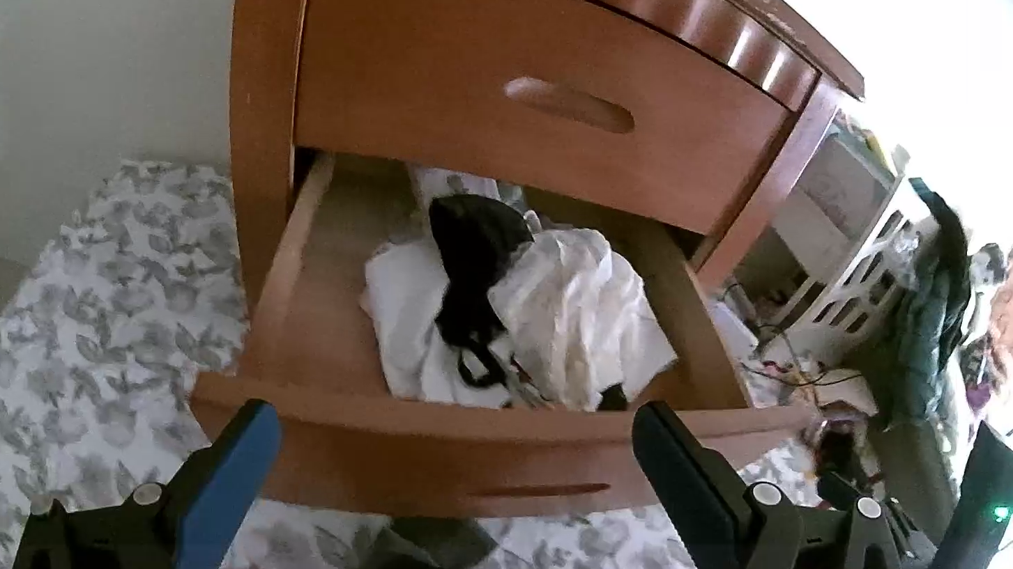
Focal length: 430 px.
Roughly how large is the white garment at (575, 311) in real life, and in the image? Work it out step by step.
Actual size: about 12.0 cm
Endpoints: (539, 233), (610, 386)
Size in pixels = sqrt((610 - 539)^2 + (386 - 233)^2) = 169 px
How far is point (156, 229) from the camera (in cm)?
53.3
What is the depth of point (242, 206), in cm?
30.7
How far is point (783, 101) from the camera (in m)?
0.247
